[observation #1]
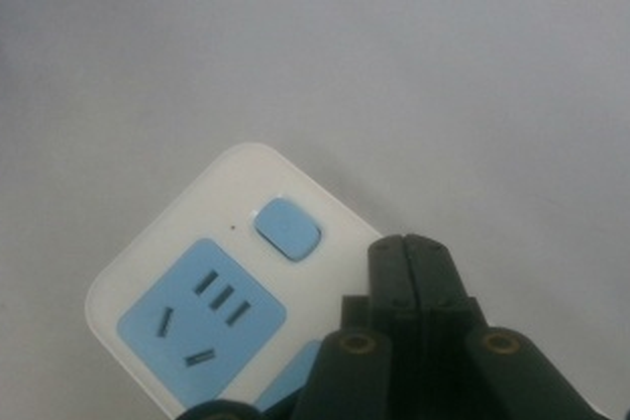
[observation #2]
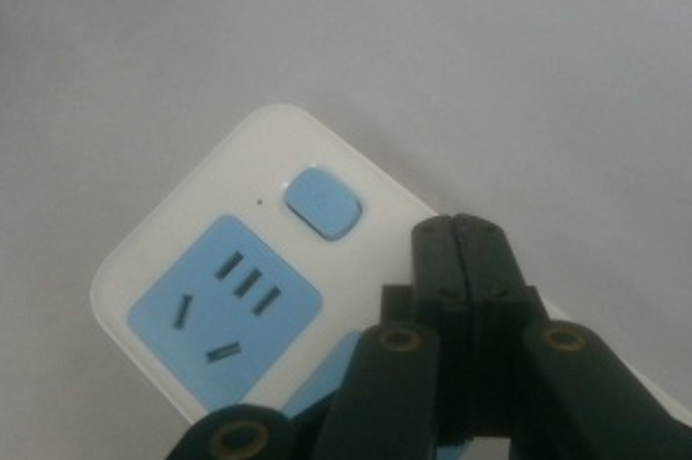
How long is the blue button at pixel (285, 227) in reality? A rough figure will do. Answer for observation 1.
2 centimeters
